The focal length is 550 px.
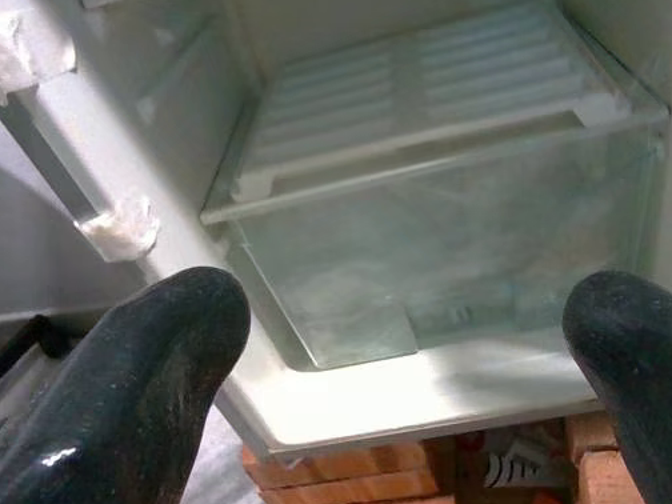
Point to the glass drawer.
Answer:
[452, 250]

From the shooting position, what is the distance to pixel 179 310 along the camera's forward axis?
81 mm

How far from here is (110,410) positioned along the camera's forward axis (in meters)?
0.06

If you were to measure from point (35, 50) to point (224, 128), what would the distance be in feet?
0.77

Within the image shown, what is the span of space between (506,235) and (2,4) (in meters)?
0.39

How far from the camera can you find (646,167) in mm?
421

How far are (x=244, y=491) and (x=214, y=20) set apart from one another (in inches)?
24.78

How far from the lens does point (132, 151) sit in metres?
0.39

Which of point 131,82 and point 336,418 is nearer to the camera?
point 131,82

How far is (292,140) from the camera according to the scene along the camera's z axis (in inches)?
19.03

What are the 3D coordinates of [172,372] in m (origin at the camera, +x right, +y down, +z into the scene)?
(-0.022, 0.016, 0.073)

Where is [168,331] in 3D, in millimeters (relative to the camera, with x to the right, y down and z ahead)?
(-23, 11, 76)

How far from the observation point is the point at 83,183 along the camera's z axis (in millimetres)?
354

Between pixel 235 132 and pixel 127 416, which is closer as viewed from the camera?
pixel 127 416

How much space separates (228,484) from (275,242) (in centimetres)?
49.0

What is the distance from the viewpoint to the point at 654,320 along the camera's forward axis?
0.07 metres

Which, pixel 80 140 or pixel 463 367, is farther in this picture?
pixel 463 367

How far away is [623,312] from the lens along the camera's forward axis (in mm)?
79
